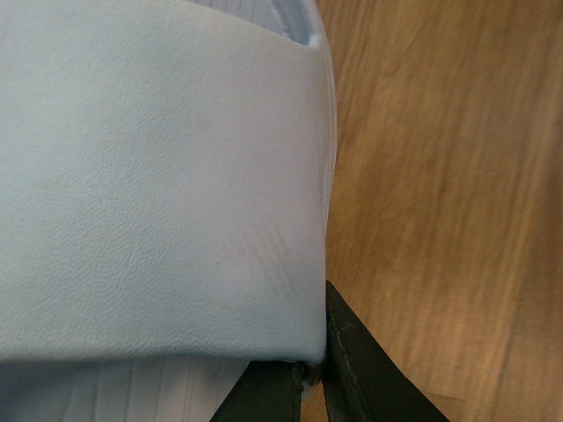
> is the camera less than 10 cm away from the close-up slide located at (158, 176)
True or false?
True
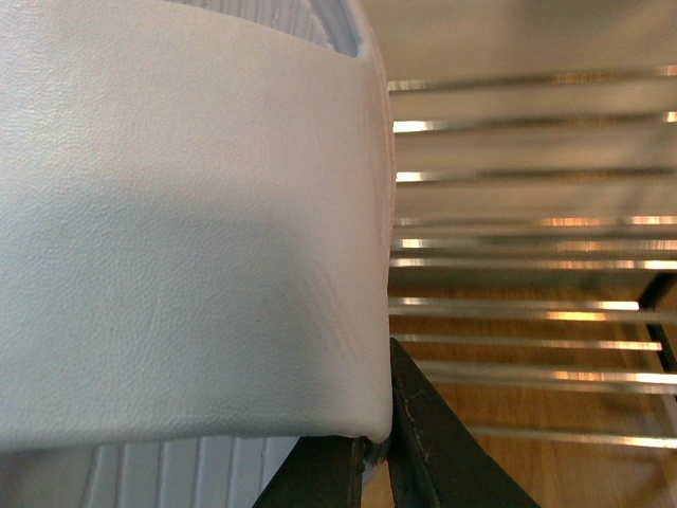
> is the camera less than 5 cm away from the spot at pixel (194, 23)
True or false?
False
